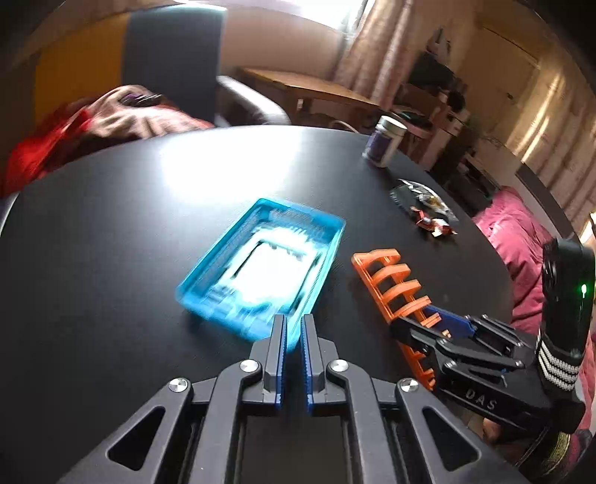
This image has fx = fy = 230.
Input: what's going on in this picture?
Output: a gripper points at a blue plastic tray on a dark round table, while another gripper on the right holds an orange rack-like piece, with chairs and curtains in the room behind.
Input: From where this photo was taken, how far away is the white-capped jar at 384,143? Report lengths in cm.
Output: roughly 35.8 cm
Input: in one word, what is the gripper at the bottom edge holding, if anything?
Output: nothing
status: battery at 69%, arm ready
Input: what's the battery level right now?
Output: 69%
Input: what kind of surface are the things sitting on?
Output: a dark round table
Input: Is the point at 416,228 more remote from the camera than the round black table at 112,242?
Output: yep
